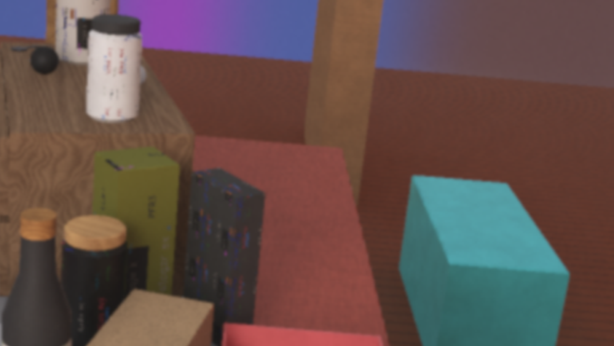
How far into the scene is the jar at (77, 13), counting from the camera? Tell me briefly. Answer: The camera is 137.8 centimeters from the jar at (77, 13).
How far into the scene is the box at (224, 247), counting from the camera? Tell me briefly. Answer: The camera is 106.6 centimeters from the box at (224, 247).
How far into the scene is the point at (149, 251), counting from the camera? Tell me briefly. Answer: The camera is 108.6 centimeters from the point at (149, 251).
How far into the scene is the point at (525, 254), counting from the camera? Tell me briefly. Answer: The camera is 229.8 centimeters from the point at (525, 254).
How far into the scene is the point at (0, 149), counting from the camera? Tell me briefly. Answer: The camera is 108.5 centimeters from the point at (0, 149).
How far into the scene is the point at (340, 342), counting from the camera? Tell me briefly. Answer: The camera is 104.3 centimeters from the point at (340, 342).
